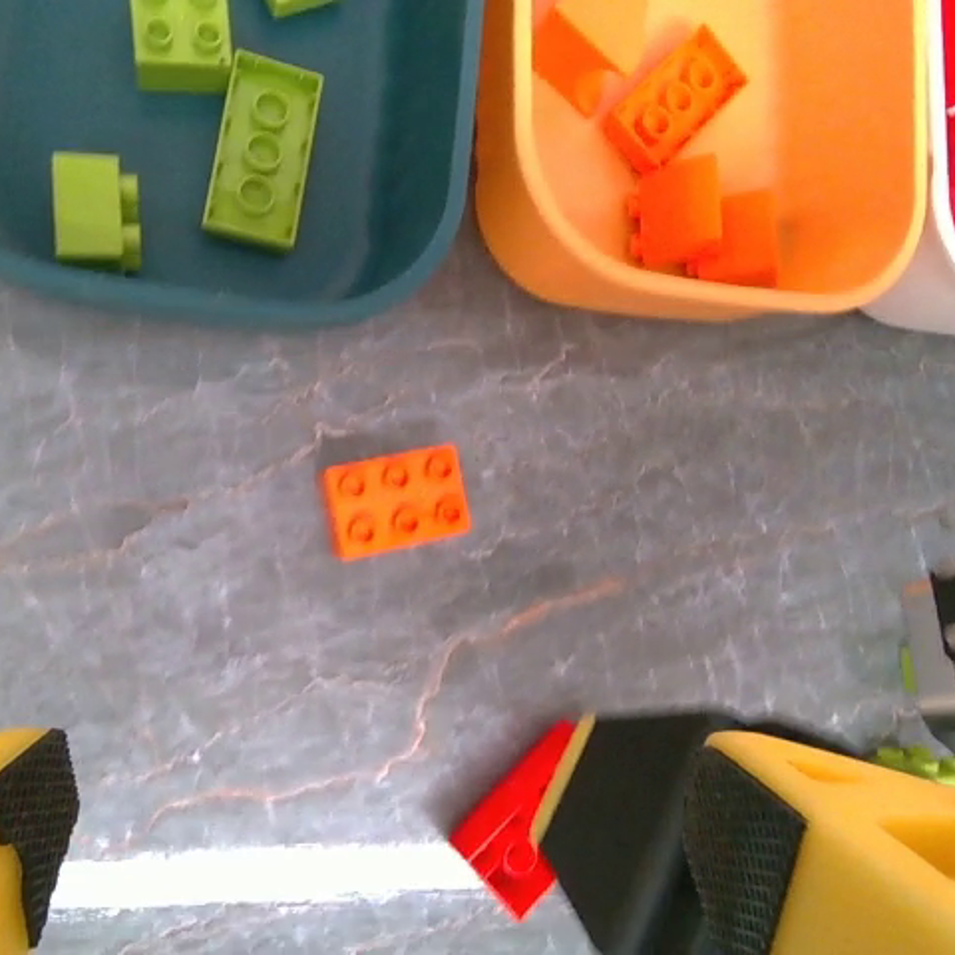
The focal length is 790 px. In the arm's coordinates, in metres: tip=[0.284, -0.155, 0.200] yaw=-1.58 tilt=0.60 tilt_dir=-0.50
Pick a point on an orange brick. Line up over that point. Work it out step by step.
Orange brick: pixel (394, 500)
Going straight down, the gripper lands at: (221, 615)
Offset right in the image ~ 0.059 m
Offset up in the image ~ 0.040 m
Image right, in the arm's axes = (cos(yaw), sin(yaw)) = (cos(-1.58), sin(-1.58)) = (-0.009, -1.000)
Image up, in the arm's axes = (-sin(yaw), cos(yaw)) = (1.000, -0.009)
Move = offset right * image right + offset up * image up = 0.059 * (-0.009, -1.000) + 0.040 * (1.000, -0.009) = (0.039, -0.059) m
New position = tip + move = (0.284, -0.155) + (0.039, -0.059) = (0.323, -0.214) m
Length of the move = sqrt(0.039**2 + (-0.059)**2) = 0.071 m
Already lined up (within 0.02 m)? 0.071 >= 0.02, so no
